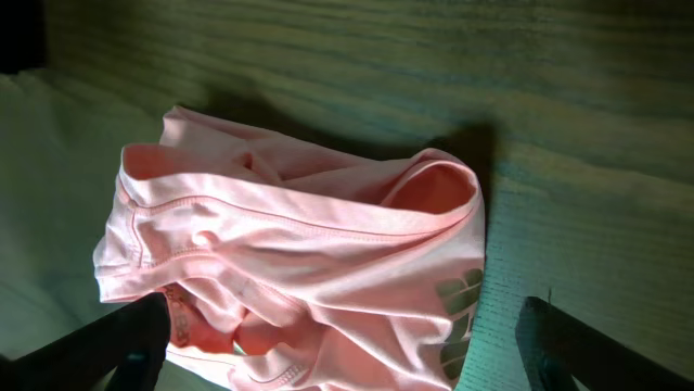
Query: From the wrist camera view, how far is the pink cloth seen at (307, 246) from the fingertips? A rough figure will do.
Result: about 10 centimeters
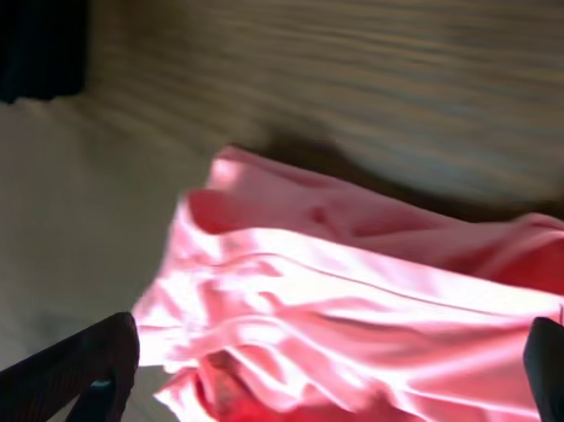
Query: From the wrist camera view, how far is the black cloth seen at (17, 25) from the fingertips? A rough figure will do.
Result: about 37 centimeters
